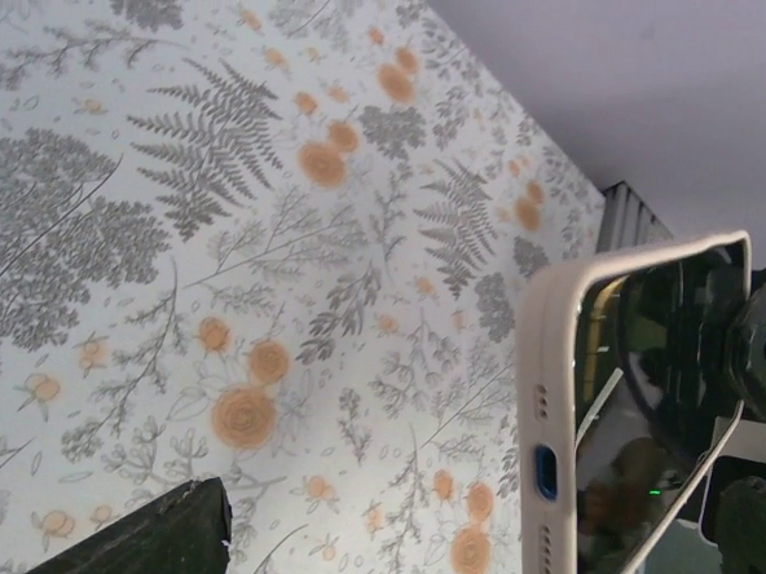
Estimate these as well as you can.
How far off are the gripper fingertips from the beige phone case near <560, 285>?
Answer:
Around 0.042 m.
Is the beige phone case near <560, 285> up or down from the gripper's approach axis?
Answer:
Up.
